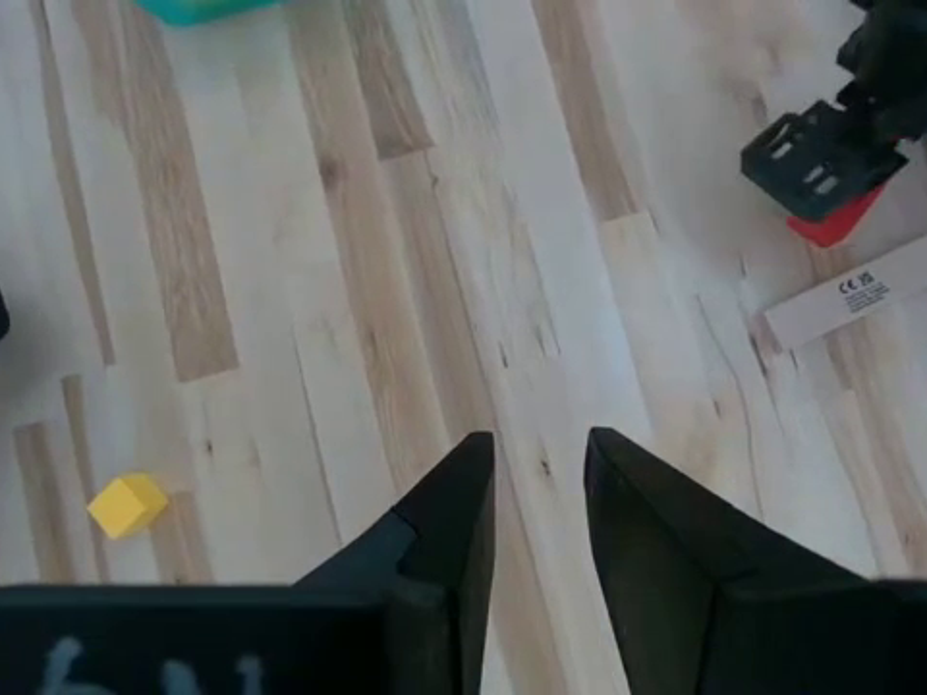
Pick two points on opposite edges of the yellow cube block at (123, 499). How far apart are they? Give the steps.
True size: about 3.5 cm
Opposite edges: (109, 485), (147, 523)
Size in the image = sqrt((147 - 109)^2 + (523 - 485)^2) = 54 px
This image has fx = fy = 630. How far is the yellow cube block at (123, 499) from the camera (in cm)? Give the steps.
Distance = focal length * true size / size in the image = 630 * 3.5 / 54 = 40.8 cm
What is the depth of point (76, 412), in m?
0.449
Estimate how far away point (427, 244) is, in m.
0.435
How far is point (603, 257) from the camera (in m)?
0.423
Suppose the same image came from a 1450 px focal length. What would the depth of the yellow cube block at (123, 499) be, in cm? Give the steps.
Distance = focal length * true size / size in the image = 1450 * 3.5 / 54 = 94.0 cm
